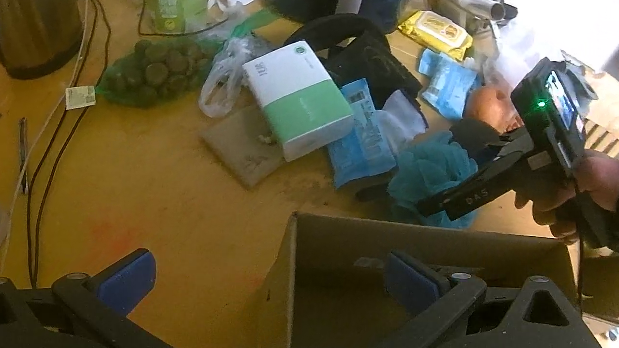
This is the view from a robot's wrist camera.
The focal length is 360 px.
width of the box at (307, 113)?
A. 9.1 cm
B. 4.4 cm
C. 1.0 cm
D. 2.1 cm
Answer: A. 9.1 cm
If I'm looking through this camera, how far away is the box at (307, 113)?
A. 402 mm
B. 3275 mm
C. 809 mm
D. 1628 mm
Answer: A. 402 mm
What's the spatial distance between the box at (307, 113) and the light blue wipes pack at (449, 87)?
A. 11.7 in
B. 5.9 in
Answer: A. 11.7 in
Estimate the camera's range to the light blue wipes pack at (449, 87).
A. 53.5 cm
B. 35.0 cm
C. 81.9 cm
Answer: A. 53.5 cm
